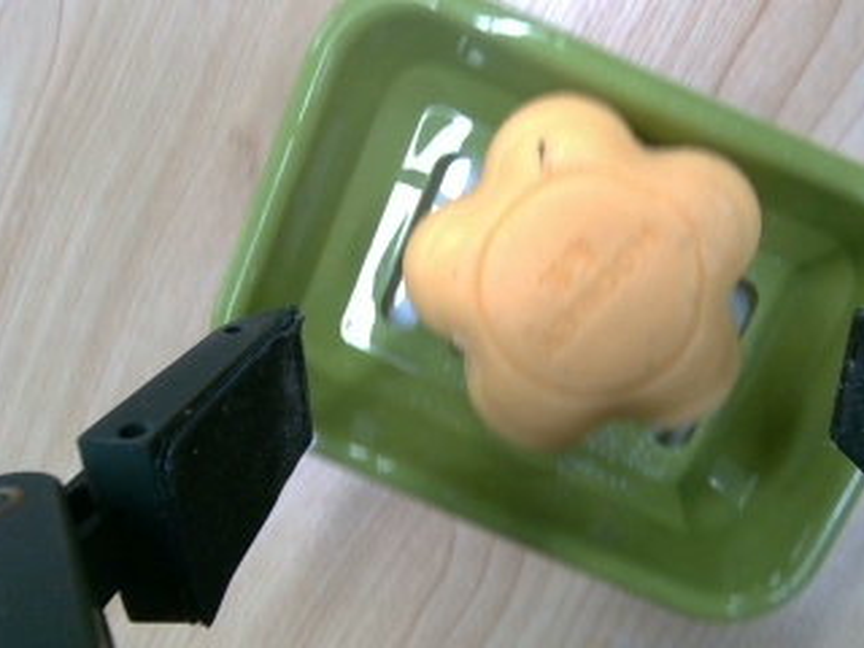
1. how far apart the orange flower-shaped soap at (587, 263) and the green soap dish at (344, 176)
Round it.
roughly 6 cm
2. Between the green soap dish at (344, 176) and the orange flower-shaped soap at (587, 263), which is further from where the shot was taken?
The green soap dish is deeper.
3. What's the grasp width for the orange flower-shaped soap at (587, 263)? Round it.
Close to 6 cm.
